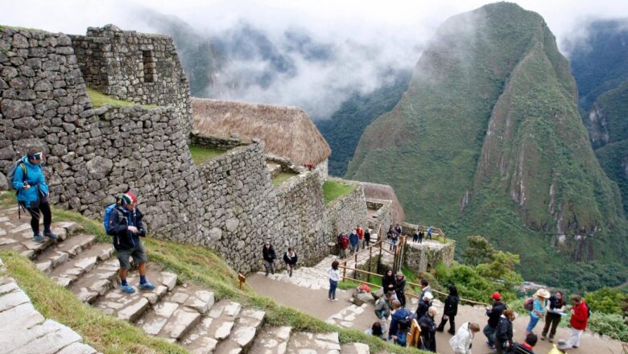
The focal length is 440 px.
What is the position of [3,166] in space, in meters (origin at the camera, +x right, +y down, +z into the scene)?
(-4.21, -0.14, 6.00)

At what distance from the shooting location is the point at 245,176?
10.5 m

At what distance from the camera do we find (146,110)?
7.43m

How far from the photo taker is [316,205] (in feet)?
46.6

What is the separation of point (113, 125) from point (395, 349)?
5428 millimetres

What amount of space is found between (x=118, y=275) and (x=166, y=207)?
2.73 m

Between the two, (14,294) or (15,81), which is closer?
(14,294)

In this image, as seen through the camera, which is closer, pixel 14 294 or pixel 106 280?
pixel 14 294

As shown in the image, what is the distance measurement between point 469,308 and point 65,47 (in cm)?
975

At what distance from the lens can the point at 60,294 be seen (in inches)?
169

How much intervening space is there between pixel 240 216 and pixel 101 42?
4.67m

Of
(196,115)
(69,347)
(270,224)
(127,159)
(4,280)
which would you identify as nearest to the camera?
(69,347)

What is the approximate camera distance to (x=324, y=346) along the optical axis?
558 centimetres

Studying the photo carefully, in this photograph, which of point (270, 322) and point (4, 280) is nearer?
point (4, 280)

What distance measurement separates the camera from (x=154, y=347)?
4.19 meters

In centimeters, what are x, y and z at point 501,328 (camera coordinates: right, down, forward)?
(302, 245, 713)

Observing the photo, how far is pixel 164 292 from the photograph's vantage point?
18.3 feet

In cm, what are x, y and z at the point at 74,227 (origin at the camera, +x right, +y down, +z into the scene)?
(-326, 68, 602)

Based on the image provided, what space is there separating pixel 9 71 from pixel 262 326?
468cm

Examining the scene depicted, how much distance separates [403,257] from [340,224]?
3.16 m

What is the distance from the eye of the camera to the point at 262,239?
11.4 m

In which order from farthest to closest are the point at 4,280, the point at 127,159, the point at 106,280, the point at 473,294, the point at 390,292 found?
the point at 473,294, the point at 390,292, the point at 127,159, the point at 106,280, the point at 4,280

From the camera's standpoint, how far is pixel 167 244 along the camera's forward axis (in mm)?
7949
